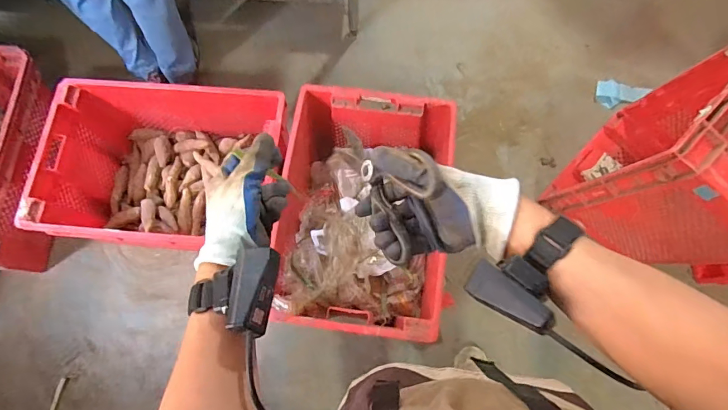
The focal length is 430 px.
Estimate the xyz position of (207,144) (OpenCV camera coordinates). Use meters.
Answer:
(-0.502, -0.193, 1.394)

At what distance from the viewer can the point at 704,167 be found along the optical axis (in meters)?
0.815

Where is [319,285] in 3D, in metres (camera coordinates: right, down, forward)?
(-0.119, 0.211, 1.147)

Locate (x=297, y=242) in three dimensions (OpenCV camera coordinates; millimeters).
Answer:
(-192, 108, 1261)

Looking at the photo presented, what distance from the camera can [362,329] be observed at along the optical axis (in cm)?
101.9

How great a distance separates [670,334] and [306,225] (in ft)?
3.522

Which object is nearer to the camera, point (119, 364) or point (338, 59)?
point (119, 364)

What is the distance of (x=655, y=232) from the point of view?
3.497 ft

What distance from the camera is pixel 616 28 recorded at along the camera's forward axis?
5.560ft

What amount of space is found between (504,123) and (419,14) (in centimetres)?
53.4

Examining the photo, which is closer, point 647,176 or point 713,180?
point 713,180

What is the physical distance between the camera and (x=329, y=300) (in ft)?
3.700

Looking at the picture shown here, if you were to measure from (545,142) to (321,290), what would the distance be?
96.9 cm

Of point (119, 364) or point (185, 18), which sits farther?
point (185, 18)

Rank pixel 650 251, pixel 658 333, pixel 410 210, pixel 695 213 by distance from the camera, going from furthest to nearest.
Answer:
pixel 650 251 → pixel 695 213 → pixel 410 210 → pixel 658 333

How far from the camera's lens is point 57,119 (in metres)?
1.215

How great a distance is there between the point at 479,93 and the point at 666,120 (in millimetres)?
578

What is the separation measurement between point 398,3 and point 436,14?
6.06 inches

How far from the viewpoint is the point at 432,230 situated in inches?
16.97

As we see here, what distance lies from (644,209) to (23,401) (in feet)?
6.014

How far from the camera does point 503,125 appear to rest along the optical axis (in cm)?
153.4

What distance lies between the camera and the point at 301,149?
4.163 ft

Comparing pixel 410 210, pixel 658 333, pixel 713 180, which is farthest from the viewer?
pixel 713 180
